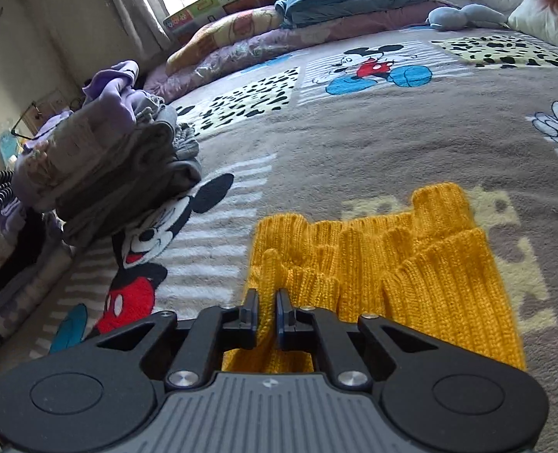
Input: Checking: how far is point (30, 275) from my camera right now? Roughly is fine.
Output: It's about 32 cm away.
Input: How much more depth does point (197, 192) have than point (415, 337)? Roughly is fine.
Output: Around 27 cm deeper.
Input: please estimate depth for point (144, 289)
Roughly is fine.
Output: It's 25 cm away.
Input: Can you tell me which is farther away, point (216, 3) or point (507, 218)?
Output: Point (216, 3) is more distant.
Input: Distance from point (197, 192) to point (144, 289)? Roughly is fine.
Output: About 14 cm, straight-line.
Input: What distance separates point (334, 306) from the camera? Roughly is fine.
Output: 14 cm.
